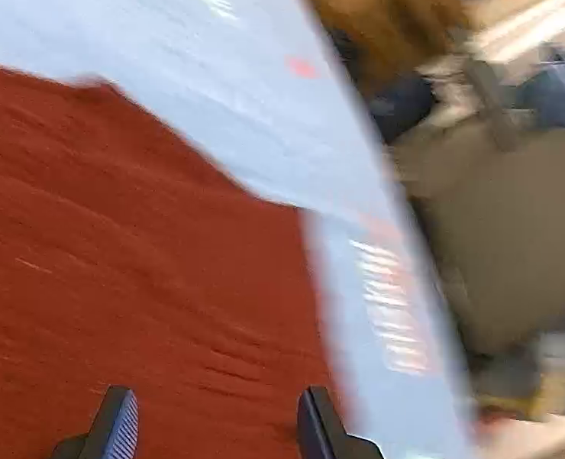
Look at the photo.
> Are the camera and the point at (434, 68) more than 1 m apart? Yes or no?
Yes.
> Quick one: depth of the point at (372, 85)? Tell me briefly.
2.014 m from the camera.
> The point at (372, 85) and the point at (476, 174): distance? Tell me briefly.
~1.014 m
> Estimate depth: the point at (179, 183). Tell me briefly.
About 0.353 m.
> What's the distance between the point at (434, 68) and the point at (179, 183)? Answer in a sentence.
It's about 1.924 m.
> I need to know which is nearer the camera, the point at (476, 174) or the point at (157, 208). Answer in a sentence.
The point at (157, 208) is in front.
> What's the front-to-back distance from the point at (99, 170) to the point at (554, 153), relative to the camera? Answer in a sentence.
The point at (554, 153) sits 0.696 m further back.
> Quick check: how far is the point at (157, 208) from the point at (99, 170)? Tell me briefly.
Roughly 0.049 m.
